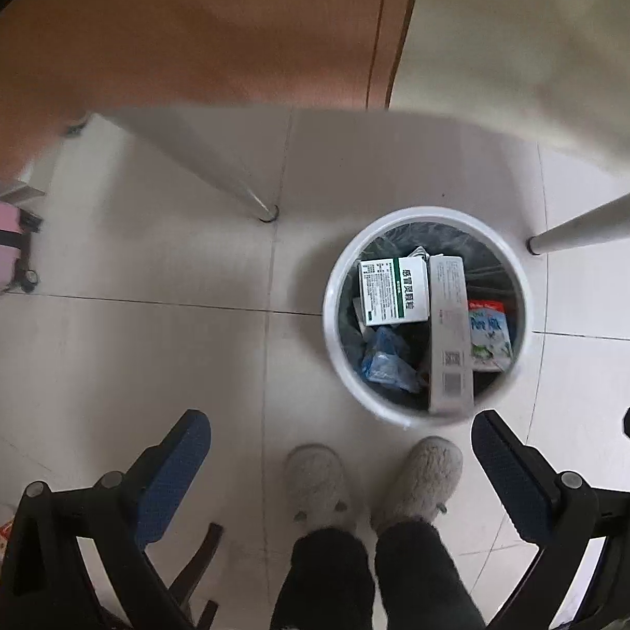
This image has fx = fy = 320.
Q1. Suppose a robot must pull the long white carton seen at (x=449, y=336), not push it, so it lines up with the image centre. Which side of the long white carton seen at (x=449, y=336) should the gripper hold, right or left?
A1. left

Q2. If the robot turns its camera a little to the right, does the long white carton seen at (x=449, y=336) move toward the middle of the view?
A2. yes

